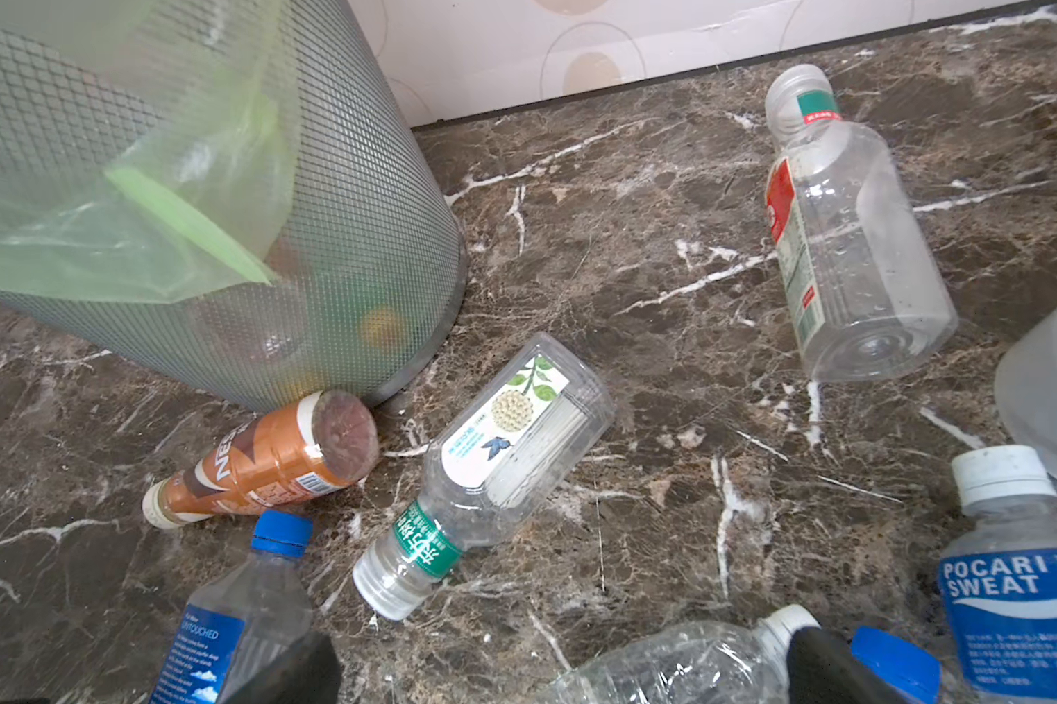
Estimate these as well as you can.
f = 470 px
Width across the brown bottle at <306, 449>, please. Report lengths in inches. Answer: About 1.9 in, judging by the image.
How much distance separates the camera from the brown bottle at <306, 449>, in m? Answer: Its depth is about 0.265 m.
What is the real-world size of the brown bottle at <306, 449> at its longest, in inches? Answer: 6.6 in end to end.
